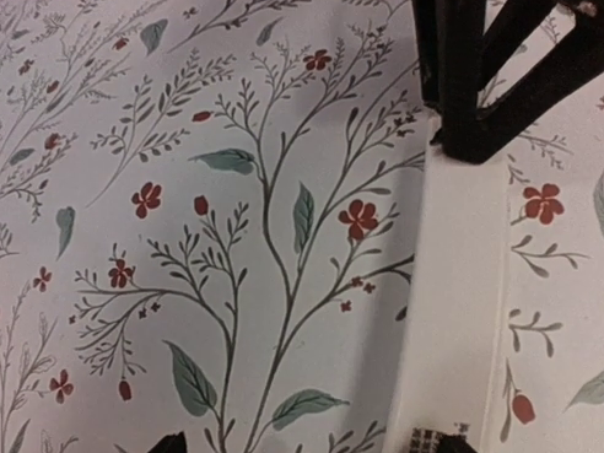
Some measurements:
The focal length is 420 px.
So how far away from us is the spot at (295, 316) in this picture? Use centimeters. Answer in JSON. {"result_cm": 14.7}
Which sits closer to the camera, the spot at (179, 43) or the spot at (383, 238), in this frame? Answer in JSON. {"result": "spot at (383, 238)"}
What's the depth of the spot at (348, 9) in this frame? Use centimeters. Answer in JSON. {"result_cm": 20.7}
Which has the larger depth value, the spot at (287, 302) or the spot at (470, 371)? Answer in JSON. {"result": "spot at (287, 302)"}
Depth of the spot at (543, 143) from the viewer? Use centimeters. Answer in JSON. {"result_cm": 15.4}
